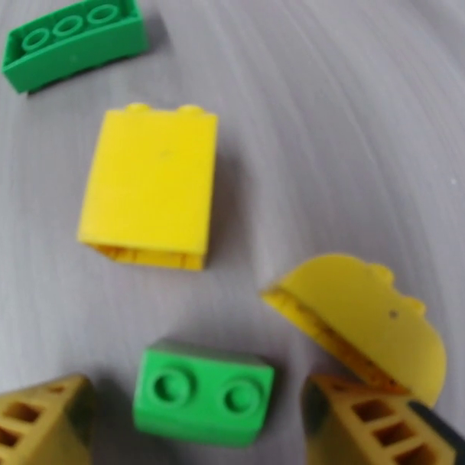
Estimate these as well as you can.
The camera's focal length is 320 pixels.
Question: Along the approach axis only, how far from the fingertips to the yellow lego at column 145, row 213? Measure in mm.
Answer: Roughly 12 mm

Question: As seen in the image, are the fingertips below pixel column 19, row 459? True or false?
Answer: False

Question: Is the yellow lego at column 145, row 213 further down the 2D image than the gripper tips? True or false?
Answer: False

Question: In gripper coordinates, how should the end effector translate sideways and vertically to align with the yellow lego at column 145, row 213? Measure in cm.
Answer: Left 1.5 cm and up 5.5 cm

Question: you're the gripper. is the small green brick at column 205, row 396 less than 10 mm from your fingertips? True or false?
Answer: False

